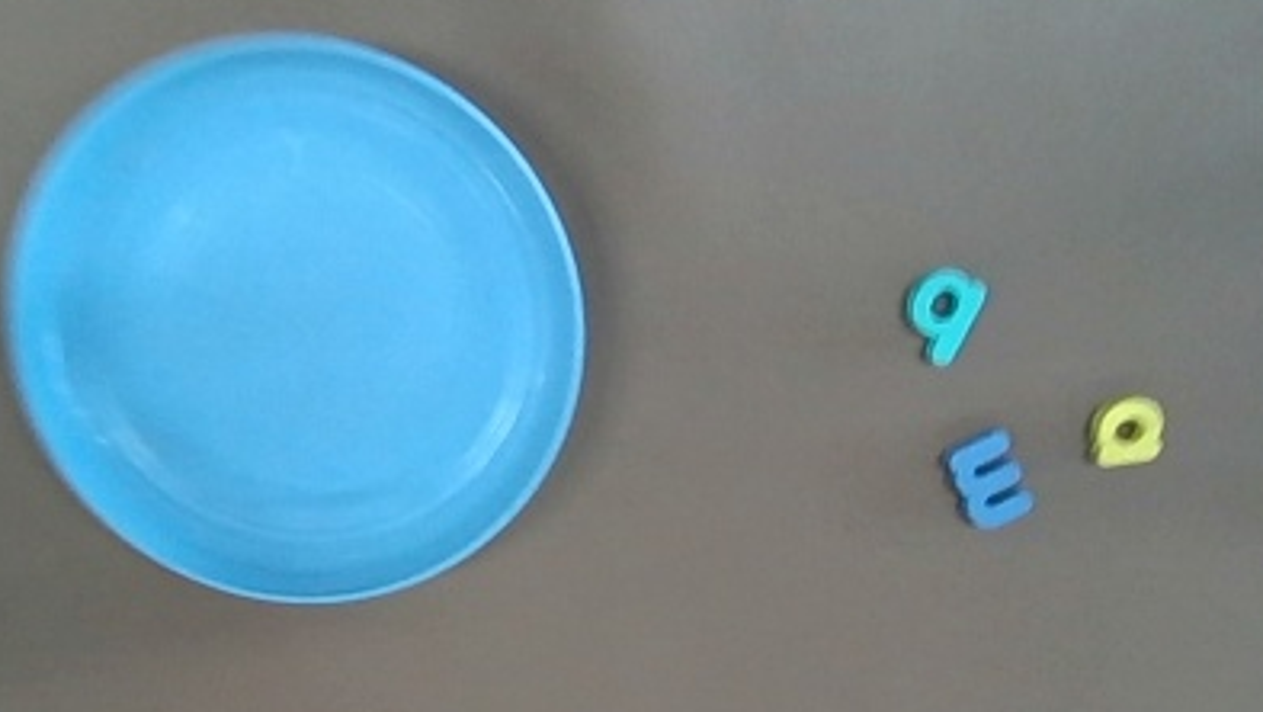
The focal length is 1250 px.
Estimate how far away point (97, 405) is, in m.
0.449
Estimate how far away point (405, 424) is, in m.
0.463
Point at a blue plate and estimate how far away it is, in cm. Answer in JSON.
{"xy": [293, 322], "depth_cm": 45.0}
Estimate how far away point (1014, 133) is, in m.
0.441
